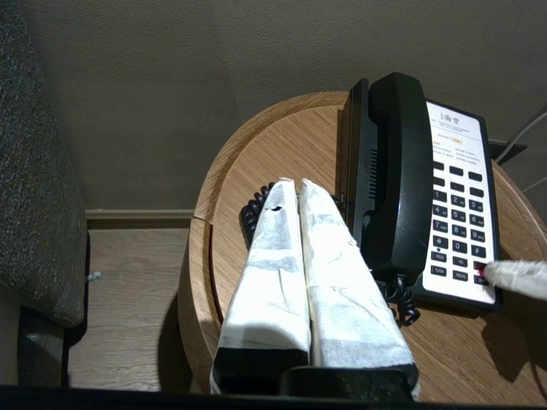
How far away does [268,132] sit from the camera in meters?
0.384

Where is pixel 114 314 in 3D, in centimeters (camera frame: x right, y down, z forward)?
(-36.0, 24.7, 82.6)

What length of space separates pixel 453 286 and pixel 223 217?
0.211 metres

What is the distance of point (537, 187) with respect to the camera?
39.94 inches

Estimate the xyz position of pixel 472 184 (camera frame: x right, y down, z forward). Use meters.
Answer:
(0.195, -0.020, 0.369)

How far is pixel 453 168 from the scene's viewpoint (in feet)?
1.205

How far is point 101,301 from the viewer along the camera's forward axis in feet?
2.716

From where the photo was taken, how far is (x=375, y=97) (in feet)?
1.189

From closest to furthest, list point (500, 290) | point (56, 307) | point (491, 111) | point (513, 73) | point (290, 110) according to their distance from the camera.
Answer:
point (500, 290), point (290, 110), point (56, 307), point (513, 73), point (491, 111)

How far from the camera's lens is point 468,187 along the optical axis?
1.201ft

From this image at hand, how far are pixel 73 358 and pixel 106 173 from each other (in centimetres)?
40.8

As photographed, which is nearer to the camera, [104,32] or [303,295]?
[303,295]

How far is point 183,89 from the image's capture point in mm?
517

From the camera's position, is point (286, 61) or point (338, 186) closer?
point (338, 186)

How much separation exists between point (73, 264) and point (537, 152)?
3.173 ft

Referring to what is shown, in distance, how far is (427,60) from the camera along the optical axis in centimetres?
53.4

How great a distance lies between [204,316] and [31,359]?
0.368 m

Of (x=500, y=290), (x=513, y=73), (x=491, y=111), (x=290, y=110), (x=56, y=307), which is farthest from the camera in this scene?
(x=491, y=111)

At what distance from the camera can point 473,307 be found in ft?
1.097

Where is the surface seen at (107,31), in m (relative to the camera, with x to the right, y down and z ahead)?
(-0.188, -0.197, 0.417)

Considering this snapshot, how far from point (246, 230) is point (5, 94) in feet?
0.761

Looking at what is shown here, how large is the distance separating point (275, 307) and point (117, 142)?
0.595 metres

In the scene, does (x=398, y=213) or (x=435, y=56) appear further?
(x=435, y=56)
